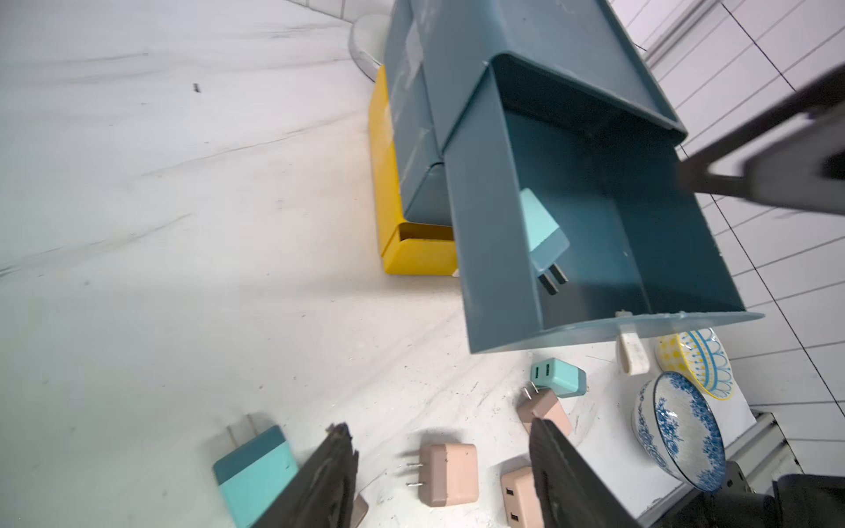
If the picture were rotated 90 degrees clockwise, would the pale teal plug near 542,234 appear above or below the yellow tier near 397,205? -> below
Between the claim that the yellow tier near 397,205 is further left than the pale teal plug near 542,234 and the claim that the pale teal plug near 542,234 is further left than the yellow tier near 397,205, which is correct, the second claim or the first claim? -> the first claim
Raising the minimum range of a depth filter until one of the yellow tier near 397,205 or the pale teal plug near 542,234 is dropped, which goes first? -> the pale teal plug
